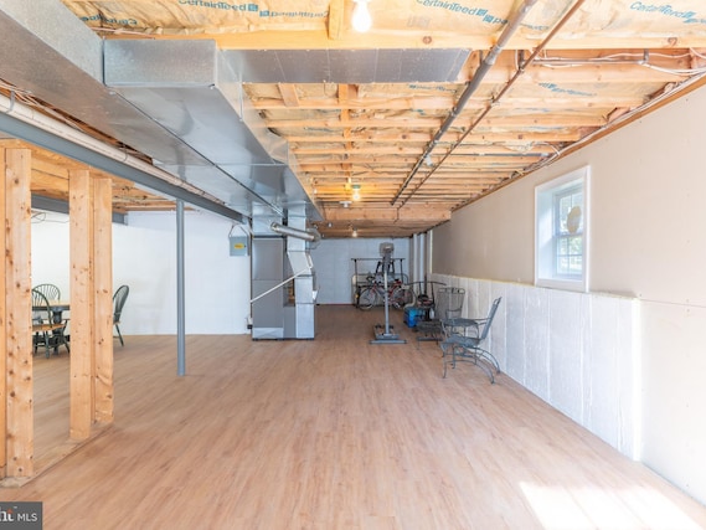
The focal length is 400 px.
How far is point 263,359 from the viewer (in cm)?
549

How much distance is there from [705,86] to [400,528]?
279cm

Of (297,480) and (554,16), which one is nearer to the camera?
(554,16)

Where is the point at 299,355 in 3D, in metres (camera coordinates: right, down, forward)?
(-0.75, 1.27, 5.68)

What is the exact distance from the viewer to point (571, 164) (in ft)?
11.7

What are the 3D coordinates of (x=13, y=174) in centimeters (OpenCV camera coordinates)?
(-205, -55, 244)

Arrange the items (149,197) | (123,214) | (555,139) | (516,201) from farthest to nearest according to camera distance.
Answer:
1. (123,214)
2. (149,197)
3. (516,201)
4. (555,139)

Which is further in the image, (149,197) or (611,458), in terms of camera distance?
(149,197)

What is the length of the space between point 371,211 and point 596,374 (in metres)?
4.90

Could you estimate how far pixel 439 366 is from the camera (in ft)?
16.5

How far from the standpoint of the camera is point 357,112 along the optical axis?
292 centimetres

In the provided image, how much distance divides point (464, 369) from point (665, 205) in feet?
9.73

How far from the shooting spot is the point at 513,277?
4.81 meters

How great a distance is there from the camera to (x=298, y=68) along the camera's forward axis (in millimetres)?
1941

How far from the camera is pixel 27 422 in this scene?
247 centimetres

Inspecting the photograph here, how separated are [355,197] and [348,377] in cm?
242

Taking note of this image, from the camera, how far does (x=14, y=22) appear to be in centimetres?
130

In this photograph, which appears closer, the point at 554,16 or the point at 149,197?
the point at 554,16

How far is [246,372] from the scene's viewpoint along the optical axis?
4803 mm

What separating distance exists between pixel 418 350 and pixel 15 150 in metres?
5.00

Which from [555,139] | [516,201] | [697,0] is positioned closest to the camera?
[697,0]

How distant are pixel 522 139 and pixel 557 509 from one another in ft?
8.83

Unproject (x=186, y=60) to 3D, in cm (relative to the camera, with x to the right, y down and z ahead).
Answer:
(-71, -88, 174)
